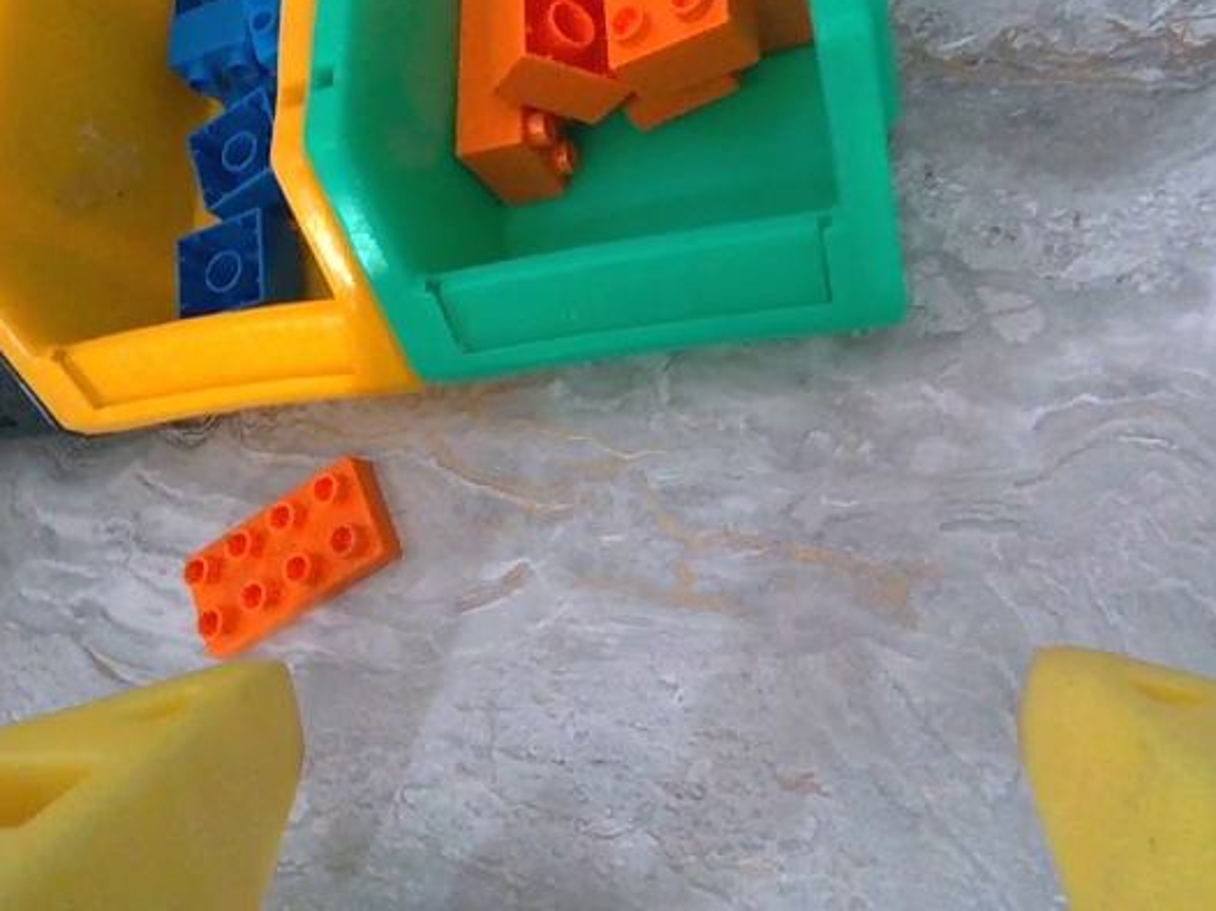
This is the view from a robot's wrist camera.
[request] To move the yellow-orange bin seen at (162,371) toward the middle of the image, do I slide it right or left?
[reply] right
[request] Would cropping away the right half of the photo leave the part of the yellow-orange bin seen at (162,371) in it?
[reply] yes
[request] Swinging the camera right or left would put the loose orange brick seen at (292,553) closer to the centre of view. Which is it?
[reply] left
